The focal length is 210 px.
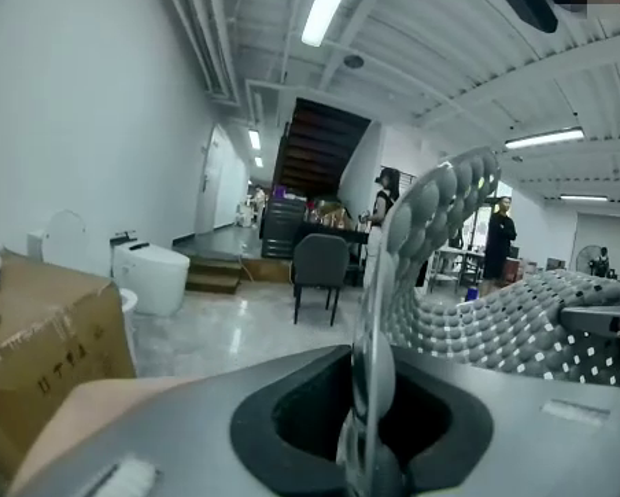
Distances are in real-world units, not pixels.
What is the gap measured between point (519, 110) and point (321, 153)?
3.337 m

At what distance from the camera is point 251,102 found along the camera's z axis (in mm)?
2855

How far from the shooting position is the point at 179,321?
1557 mm

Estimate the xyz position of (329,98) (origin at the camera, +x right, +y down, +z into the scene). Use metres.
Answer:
(0.188, -2.053, 2.456)

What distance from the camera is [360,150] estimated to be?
3538 millimetres

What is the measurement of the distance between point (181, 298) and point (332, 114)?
324.7 centimetres

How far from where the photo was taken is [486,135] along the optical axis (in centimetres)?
226.2

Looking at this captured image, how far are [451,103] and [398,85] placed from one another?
73.1 centimetres

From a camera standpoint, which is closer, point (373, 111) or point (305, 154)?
point (373, 111)

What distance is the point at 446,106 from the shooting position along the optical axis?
2053 mm

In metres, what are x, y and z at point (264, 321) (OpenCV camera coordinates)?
(-0.409, 0.630, 1.775)

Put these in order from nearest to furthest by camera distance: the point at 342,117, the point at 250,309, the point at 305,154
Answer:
the point at 250,309
the point at 342,117
the point at 305,154

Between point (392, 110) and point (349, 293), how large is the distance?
2.772 metres

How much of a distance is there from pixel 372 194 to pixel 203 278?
256.1 centimetres

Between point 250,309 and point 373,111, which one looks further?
point 373,111

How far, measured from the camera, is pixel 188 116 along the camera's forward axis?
7.630ft

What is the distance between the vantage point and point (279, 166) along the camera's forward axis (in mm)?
4052

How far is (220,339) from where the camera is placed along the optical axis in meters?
1.434

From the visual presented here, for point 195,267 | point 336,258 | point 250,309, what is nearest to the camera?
point 336,258

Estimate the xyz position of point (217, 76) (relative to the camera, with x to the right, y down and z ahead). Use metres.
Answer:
(-1.355, -2.251, 2.272)

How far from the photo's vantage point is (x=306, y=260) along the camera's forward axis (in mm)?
1594

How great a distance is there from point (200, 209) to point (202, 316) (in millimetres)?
2572

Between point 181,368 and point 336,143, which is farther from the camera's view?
point 336,143
